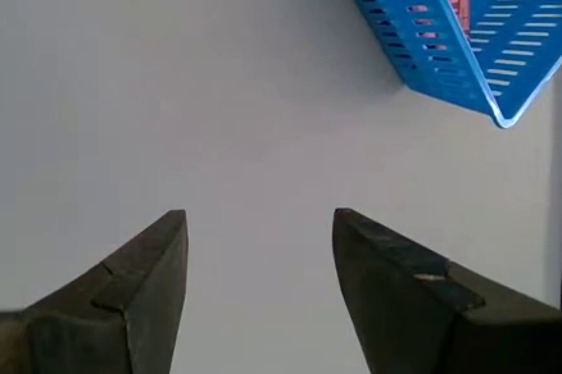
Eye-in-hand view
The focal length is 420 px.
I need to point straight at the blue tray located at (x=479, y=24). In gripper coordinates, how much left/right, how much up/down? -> Right by 13.7 cm; up by 4.8 cm.
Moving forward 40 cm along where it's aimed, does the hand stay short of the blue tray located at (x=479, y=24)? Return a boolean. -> False
